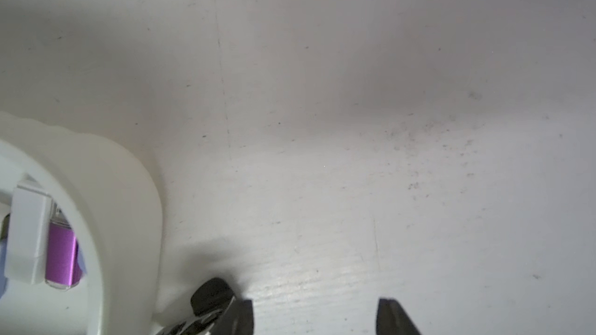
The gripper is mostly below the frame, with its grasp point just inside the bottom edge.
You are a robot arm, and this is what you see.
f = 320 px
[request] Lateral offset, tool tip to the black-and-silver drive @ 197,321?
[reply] 5.7 cm to the left
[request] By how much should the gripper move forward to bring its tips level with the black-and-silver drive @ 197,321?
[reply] ~4.6 cm
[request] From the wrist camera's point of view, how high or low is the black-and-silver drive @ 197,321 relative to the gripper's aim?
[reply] 6.7 cm down
